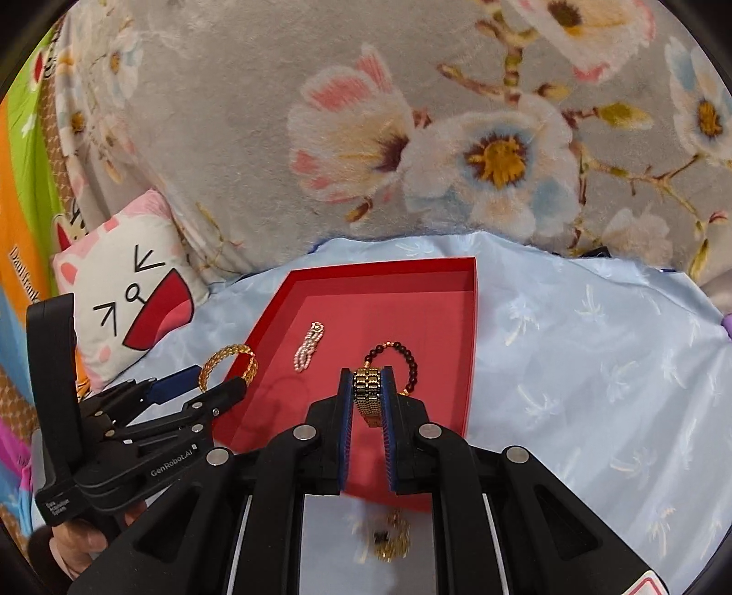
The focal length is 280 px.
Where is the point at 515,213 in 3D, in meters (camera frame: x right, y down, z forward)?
(0.180, -0.116, 0.298)

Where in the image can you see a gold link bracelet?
(368, 394)

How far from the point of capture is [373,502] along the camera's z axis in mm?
191

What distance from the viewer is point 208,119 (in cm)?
29.1

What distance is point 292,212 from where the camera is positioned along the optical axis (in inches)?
16.11

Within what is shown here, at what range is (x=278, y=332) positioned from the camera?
35.1 centimetres

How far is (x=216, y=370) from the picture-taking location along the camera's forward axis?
1.172 feet

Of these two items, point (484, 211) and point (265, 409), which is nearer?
point (265, 409)

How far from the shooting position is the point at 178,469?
0.326 feet

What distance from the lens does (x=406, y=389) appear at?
25.4 centimetres

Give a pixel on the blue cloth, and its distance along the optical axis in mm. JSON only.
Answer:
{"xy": [594, 366], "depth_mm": 199}

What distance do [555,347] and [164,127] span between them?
0.625 meters

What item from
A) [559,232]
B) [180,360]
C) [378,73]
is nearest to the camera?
[378,73]

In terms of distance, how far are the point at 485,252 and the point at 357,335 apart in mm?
181

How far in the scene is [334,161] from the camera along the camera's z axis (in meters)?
0.317

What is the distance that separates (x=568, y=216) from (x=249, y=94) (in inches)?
16.71

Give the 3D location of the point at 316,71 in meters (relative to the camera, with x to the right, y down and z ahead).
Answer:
(-0.054, -0.253, 0.221)

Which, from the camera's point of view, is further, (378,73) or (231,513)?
(378,73)

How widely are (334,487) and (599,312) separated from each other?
0.989 ft
